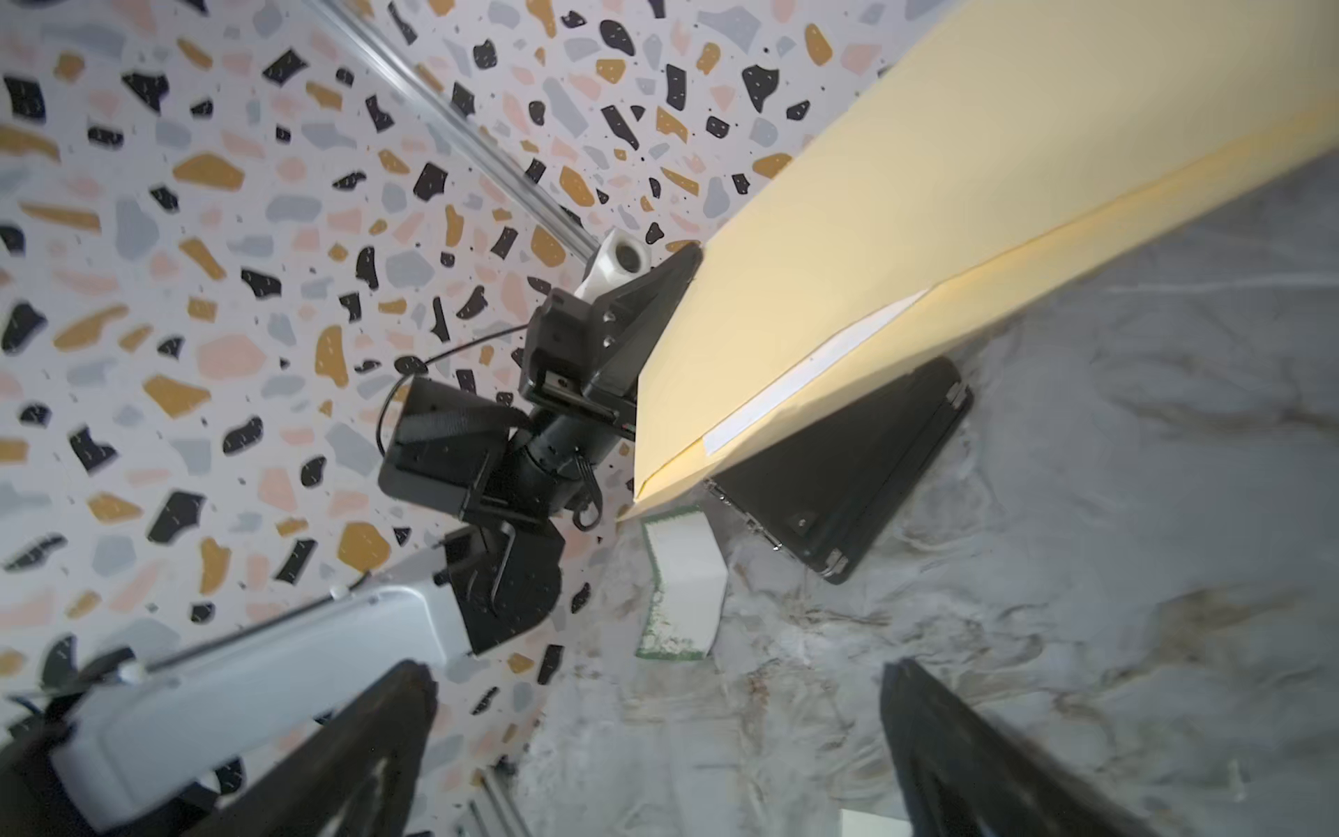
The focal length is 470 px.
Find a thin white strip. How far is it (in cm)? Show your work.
Pixel: (853, 335)
Opposite edges: (704, 447), (901, 299)
Size in the image = sqrt((901 - 704)**2 + (447 - 299)**2) = 246 px
Physical size ~ 8.1 cm
Depth = focal length * physical size / size in the image = 470 * 8.1 / 246 = 15.5 cm
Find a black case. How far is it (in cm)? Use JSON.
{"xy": [816, 492], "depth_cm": 42.0}
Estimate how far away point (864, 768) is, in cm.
34.2
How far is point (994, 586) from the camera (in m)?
0.340
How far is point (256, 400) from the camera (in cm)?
57.6
